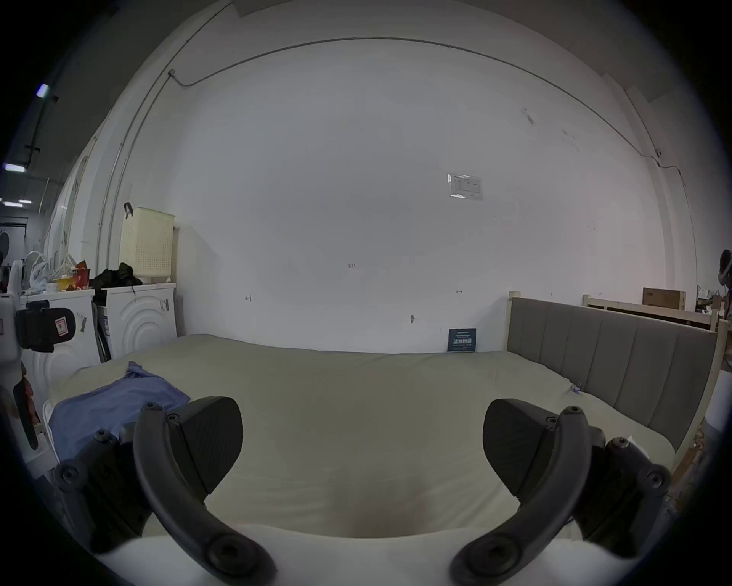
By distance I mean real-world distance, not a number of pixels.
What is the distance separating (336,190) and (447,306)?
90.9 centimetres

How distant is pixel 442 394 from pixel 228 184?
1.696 m

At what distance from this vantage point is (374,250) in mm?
1163

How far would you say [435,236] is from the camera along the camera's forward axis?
1.149 meters

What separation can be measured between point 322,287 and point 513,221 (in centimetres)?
125.1

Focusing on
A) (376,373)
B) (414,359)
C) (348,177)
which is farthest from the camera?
(348,177)

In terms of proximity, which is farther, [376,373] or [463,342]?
[463,342]

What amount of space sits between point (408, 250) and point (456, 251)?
277 mm

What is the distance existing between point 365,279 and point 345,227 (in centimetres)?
31.2

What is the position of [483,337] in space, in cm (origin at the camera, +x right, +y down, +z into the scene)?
(70.4, 26.6, 116.6)

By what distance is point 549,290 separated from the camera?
113.4 cm

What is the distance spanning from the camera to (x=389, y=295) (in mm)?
1173

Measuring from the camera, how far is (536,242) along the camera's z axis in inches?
44.14

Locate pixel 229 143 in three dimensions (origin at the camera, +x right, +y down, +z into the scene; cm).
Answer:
(-102.3, -112.2, 114.7)

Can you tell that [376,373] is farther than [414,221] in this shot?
No

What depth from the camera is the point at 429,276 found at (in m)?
1.162

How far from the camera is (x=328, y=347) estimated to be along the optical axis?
119.6 centimetres

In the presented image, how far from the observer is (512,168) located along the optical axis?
1.099 m

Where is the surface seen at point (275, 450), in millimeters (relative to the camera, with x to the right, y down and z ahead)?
(-203, 351, 375)

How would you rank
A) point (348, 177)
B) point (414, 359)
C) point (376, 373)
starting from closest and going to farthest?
point (376, 373) → point (414, 359) → point (348, 177)

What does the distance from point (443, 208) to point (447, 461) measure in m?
1.187

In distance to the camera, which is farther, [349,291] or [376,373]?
[349,291]

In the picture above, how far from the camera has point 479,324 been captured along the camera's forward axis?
45.82 inches
